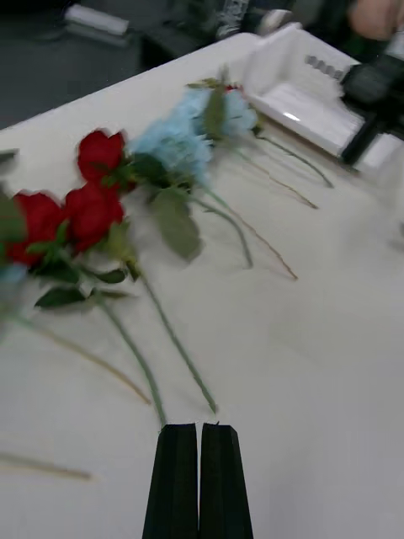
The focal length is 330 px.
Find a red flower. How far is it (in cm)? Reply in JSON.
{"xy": [90, 214], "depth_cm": 37.2}
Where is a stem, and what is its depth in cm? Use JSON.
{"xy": [134, 268], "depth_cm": 36.2}
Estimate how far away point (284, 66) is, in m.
0.838
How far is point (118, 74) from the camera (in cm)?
206.0
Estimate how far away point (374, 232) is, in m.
0.617
